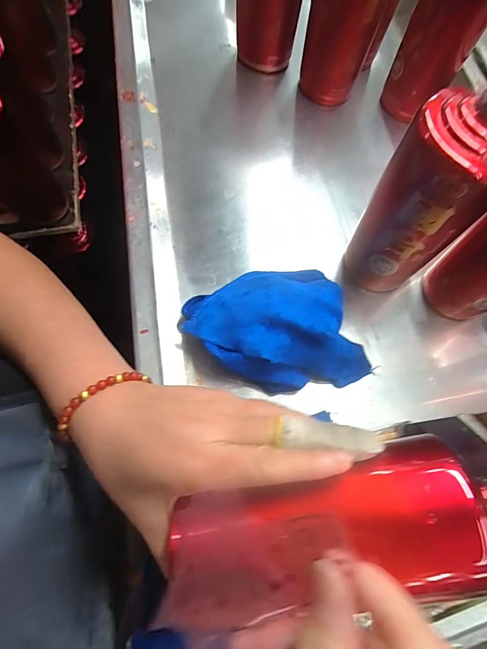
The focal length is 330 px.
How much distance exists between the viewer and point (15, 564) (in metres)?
0.188

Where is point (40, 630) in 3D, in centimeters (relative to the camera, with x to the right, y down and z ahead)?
(-11.1, 17.2, 19.5)

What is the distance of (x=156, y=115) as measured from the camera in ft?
1.362

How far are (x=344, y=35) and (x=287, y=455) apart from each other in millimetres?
471

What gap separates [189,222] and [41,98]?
420 mm

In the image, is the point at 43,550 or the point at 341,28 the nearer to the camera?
the point at 43,550

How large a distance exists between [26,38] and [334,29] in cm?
47.4

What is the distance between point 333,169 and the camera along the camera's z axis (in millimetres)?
427

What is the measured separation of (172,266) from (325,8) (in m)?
0.368

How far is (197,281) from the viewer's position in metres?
0.349

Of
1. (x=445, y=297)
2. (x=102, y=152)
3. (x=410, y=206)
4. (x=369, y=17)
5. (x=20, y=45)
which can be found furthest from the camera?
(x=102, y=152)

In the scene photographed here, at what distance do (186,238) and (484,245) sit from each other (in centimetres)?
28.7

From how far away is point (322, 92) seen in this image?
0.430m

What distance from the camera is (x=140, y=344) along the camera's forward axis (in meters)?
0.321

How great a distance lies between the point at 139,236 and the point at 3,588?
0.938 feet

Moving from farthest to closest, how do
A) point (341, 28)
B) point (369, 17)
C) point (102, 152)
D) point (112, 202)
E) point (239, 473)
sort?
point (112, 202) > point (102, 152) > point (341, 28) > point (369, 17) > point (239, 473)

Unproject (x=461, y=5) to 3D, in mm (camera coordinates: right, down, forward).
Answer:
(222, -320, 321)

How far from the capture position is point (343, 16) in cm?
38.5

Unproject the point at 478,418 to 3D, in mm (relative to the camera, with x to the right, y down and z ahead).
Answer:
(161, 65, 208)

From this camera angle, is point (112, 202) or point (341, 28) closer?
point (341, 28)

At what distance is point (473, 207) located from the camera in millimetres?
221

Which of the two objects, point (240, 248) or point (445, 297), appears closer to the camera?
point (445, 297)

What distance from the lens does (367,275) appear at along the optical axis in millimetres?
324
